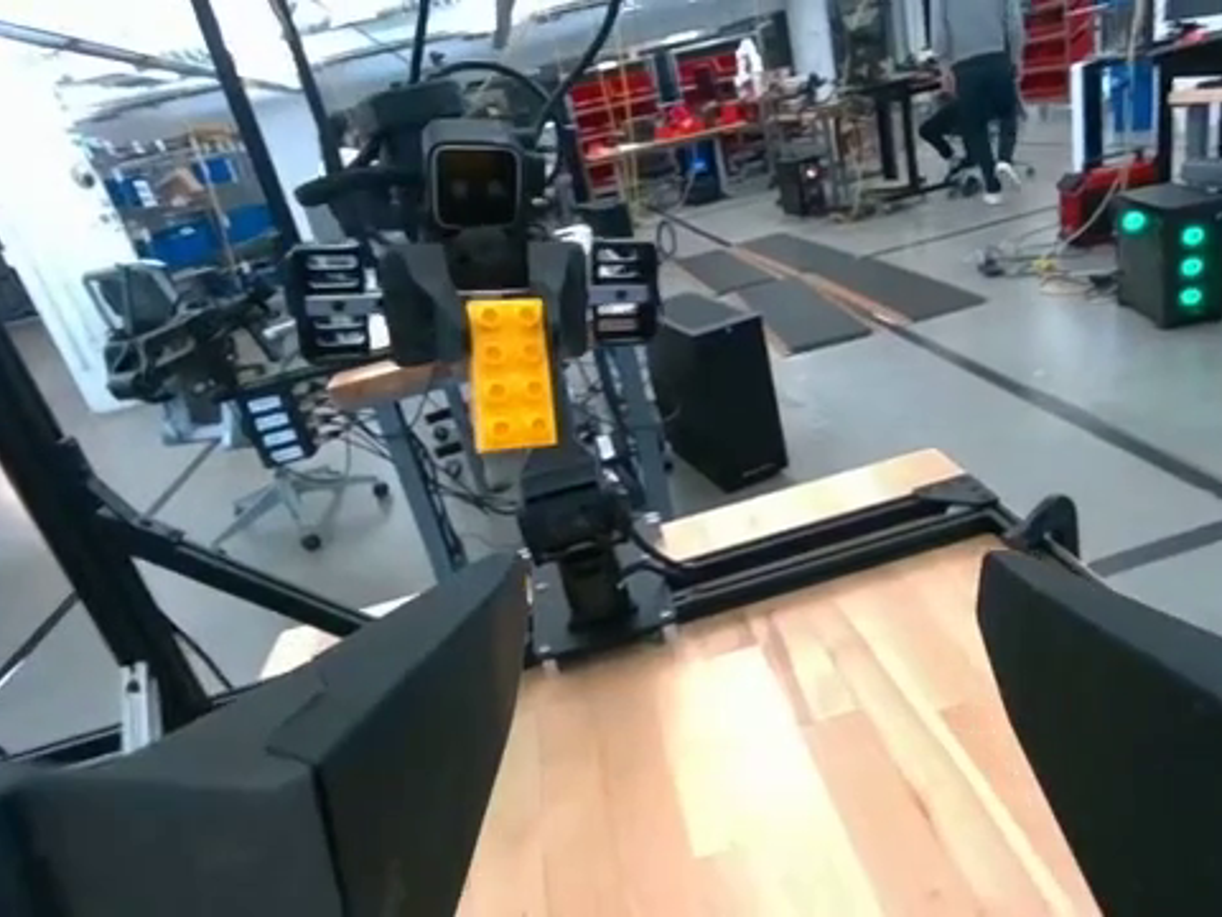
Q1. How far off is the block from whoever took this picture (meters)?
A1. about 0.367 m

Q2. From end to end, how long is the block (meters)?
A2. about 0.067 m

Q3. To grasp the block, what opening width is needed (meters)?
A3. about 0.036 m

